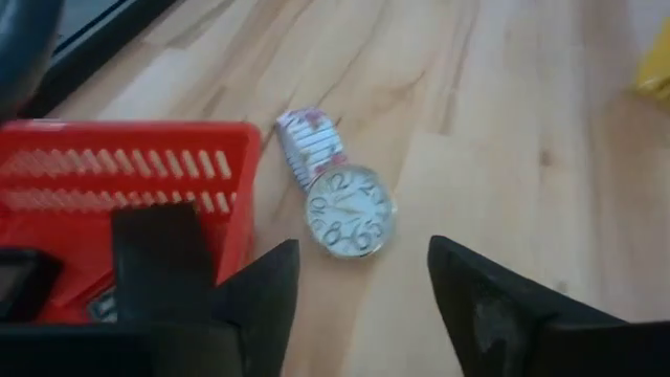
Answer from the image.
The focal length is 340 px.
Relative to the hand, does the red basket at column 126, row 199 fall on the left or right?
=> left
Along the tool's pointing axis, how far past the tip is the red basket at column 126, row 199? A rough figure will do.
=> approx. 46 mm
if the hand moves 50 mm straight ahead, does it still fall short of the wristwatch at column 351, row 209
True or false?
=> false
